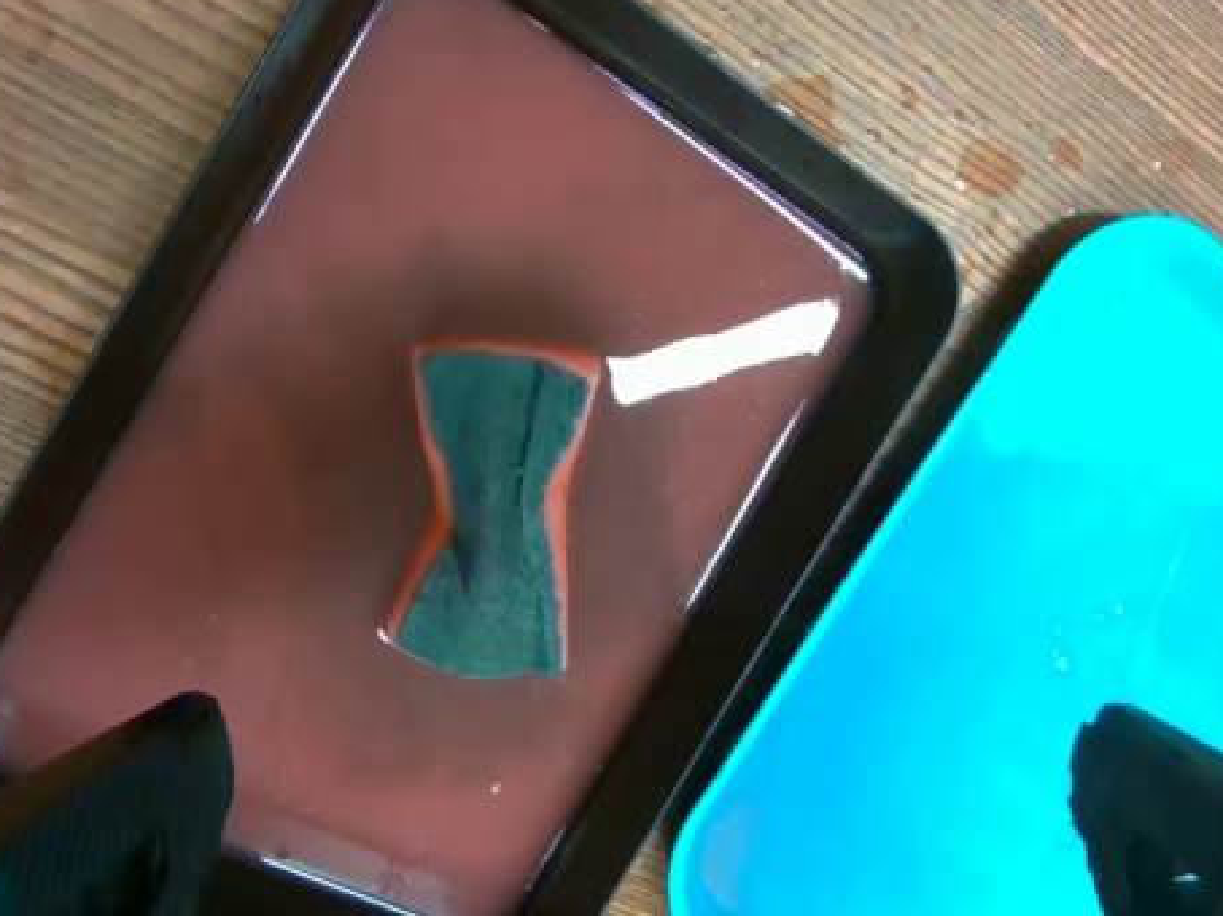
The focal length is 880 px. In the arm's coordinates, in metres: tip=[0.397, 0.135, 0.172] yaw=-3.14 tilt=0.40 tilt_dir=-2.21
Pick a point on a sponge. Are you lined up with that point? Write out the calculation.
Sponge: at (497, 510)
Where the gripper would land: (514, 482)
Offset right in the image ≈ -0.004 m
Offset up in the image ≈ -0.008 m
Image right, in the arm's axes = (cos(yaw), sin(yaw)) = (cos(-3.14), sin(-3.14)) = (-1.000, -0.002)
Image up, in the arm's axes = (-sin(yaw), cos(yaw)) = (0.002, -1.000)
Move = offset right × image right + offset up × image up = -0.004 × (-1.000, -0.002) + (-0.008) × (0.002, -1.000) = (0.004, 0.008) m
Goal = tip + move = (0.397, 0.135) + (0.004, 0.008) = (0.401, 0.143) m
Distance to move = √(0.004² + 0.008²) = 0.009 m
Lined up (within 0.02 m)? 0.009 < 0.02, so yes
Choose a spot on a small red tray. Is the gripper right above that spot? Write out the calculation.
Small red tray: at (117, 594)
Where the gripper would land: (514, 482)
Offset right in the image ≈ -0.109 m
Offset up in the image ≈ -0.034 m
Image right, in the arm's axes = (cos(yaw), sin(yaw)) = (cos(-3.14), sin(-3.14)) = (-1.000, -0.002)
Image up, in the arm's axes = (-sin(yaw), cos(yaw)) = (0.002, -1.000)
Move = offset right × image right + offset up × image up = -0.109 × (-1.000, -0.002) + (-0.034) × (0.002, -1.000) = (0.109, 0.034) m
Goal = tip + move = (0.397, 0.135) + (0.109, 0.034) = (0.506, 0.169) m
Distance to move = √(0.109² + 0.034²) = 0.114 m
Lined up (within 0.02 m)? 0.114 ≥ 0.02, so no
